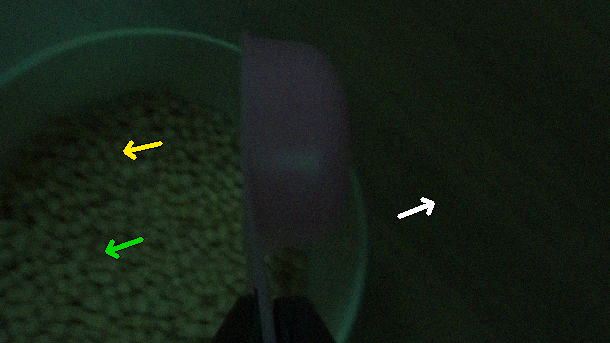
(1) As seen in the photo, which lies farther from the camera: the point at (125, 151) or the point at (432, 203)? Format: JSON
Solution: {"result": "point at (432, 203)"}
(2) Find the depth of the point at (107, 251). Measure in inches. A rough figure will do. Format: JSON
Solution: {"result_in": 8}
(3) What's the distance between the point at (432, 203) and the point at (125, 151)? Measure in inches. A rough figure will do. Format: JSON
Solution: {"result_in": 7}
